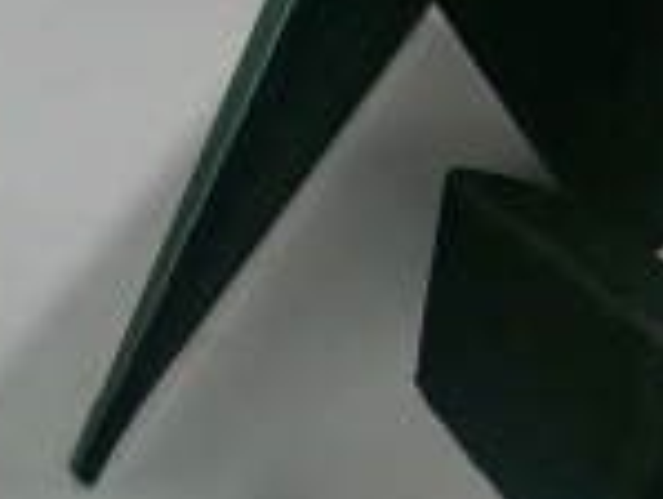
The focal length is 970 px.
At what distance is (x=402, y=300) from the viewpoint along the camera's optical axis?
0.671 ft

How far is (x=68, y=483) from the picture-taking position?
6.49 inches

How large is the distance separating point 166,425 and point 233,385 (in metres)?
0.016

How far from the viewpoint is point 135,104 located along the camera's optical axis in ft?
0.753

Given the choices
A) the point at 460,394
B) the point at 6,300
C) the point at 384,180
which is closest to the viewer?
the point at 460,394

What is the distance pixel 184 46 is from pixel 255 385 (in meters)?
0.101

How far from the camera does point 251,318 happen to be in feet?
0.641

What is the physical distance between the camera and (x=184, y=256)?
12.2 cm

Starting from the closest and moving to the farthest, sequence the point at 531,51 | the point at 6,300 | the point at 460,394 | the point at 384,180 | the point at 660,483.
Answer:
1. the point at 660,483
2. the point at 460,394
3. the point at 531,51
4. the point at 6,300
5. the point at 384,180

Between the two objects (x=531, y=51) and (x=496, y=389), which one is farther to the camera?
(x=531, y=51)

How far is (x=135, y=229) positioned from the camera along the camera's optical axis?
0.205m

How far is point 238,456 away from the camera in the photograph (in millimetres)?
175

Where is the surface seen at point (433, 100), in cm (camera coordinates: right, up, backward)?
(2.3, 3.6, -24.5)

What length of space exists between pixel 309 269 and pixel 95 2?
0.101 meters

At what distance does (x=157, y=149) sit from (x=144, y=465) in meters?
0.080

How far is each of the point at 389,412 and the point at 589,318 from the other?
10.0cm

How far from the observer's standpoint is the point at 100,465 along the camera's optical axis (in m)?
0.161

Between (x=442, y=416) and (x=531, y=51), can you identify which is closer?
(x=442, y=416)

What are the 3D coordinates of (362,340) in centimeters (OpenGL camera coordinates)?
(0.5, -1.8, -19.6)

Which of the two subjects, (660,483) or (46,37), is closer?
(660,483)

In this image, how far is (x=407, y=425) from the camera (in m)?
0.186

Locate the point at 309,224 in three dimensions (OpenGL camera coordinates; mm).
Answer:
(-6, 5, -213)

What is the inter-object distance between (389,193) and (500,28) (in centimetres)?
7.4
